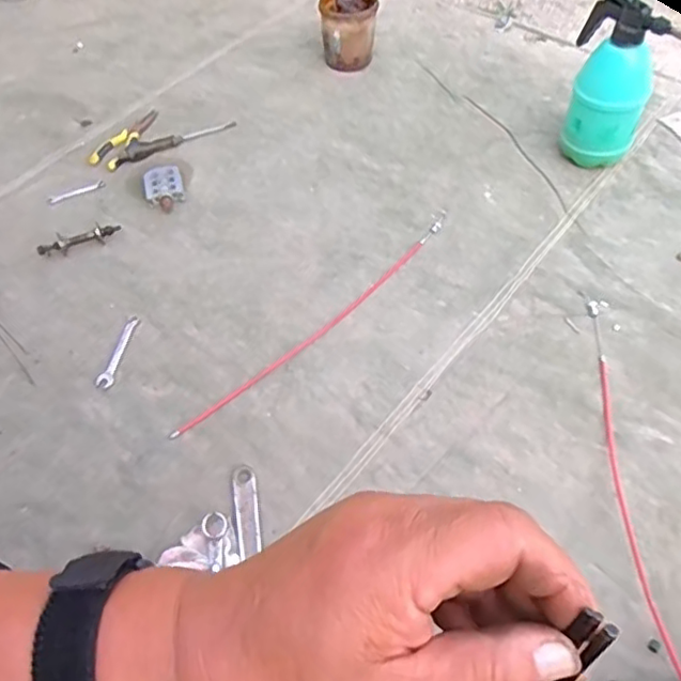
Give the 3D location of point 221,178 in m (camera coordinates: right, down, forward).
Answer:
(-0.217, -0.296, 1.164)

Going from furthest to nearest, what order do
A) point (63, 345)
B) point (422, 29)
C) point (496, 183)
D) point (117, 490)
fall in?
point (422, 29)
point (496, 183)
point (63, 345)
point (117, 490)

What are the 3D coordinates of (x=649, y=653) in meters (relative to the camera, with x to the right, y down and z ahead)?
(0.345, 0.351, 0.737)

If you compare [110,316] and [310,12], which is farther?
[310,12]

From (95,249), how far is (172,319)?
0.202 metres

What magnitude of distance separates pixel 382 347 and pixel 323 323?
0.101 meters

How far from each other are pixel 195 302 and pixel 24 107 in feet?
2.254

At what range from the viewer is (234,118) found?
4.134ft

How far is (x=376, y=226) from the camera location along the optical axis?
111.7 cm

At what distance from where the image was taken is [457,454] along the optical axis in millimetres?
884

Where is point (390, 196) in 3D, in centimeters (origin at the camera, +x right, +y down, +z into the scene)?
(8.8, -25.7, 115.4)

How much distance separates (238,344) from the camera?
3.217ft

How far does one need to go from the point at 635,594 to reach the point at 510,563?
0.699 m

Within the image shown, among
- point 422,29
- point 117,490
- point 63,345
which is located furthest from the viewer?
point 422,29

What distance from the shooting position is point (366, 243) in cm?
110.0

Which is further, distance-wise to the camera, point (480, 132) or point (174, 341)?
point (480, 132)

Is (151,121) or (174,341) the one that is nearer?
(174,341)

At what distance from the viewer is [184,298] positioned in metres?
1.032

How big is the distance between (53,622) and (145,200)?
1.011m

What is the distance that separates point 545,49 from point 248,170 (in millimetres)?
722

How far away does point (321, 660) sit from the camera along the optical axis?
18.6 centimetres

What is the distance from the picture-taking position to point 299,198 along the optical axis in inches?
45.36

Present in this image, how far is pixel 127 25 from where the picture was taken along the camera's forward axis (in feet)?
4.721
